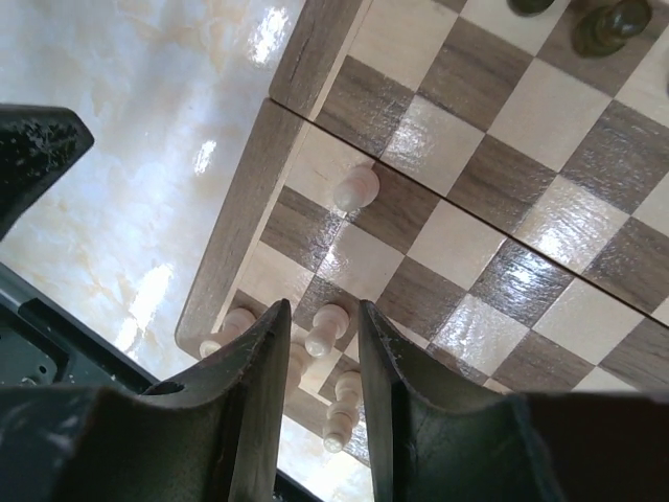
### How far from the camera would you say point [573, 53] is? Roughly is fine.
14 centimeters

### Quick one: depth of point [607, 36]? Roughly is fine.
12 centimeters

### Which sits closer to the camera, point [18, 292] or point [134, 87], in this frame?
point [134, 87]

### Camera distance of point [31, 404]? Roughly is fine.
3 centimeters

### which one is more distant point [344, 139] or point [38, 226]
point [38, 226]

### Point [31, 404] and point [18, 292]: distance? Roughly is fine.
32 centimeters

